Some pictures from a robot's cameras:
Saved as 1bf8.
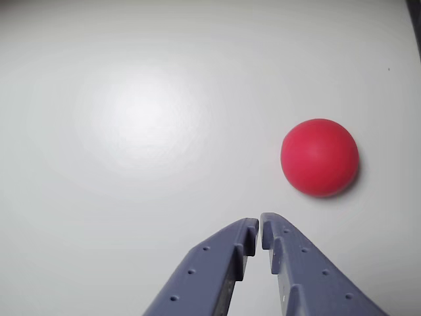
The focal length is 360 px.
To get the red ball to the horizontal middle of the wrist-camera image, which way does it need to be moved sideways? left
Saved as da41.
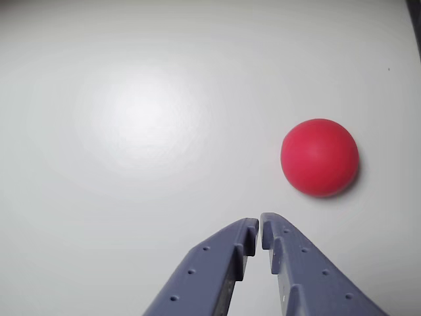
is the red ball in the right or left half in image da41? right
